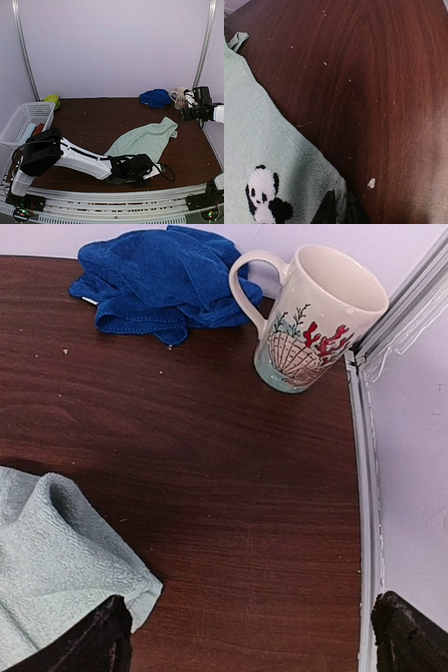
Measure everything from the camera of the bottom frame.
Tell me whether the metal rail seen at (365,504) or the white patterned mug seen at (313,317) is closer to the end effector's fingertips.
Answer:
white patterned mug
